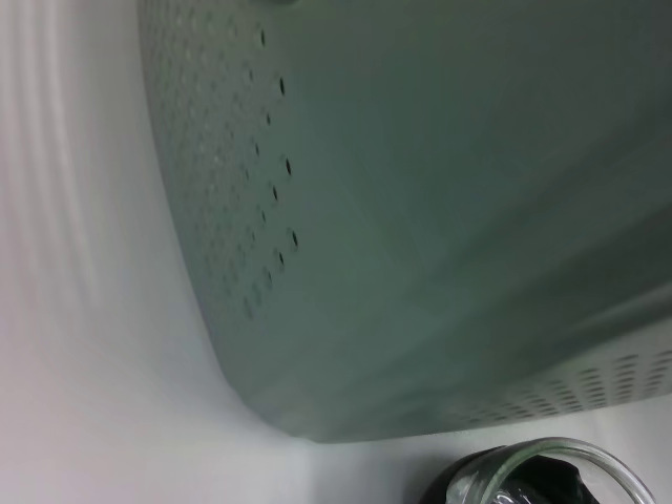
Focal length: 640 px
Could you estimate how far point column 653, row 423 is from the camera? Report lengths in mm. -> 270
what is distance of point column 326, row 282 to the camera
Report lengths in mm. -> 120
what is distance between point column 326, row 282 and point column 65, row 334
Report lengths in mm. -> 113
How far would I have to move to get from point column 653, row 423 to point column 113, row 102 in a straight line? Report lengths in mm. -> 251
how far is it point column 432, row 485 to point column 458, row 263
Report lengths in mm. -> 155
From the camera's viewpoint, is point column 432, row 485 closer in than point column 427, row 191? -> no
In this image, which is closer: point column 458, row 263 or point column 65, row 334? -> point column 458, row 263
Depth of point column 113, row 102 from the viewer? Report lengths in mm. -> 237
